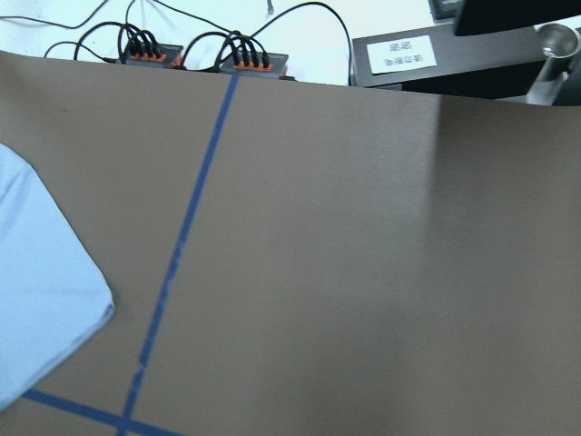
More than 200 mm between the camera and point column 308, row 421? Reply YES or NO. YES.
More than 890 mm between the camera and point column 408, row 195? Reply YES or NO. NO.
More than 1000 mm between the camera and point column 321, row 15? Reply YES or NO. NO.
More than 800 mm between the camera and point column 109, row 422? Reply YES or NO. NO.
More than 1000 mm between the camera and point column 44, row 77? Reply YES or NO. NO.
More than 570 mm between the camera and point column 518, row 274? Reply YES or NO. NO.
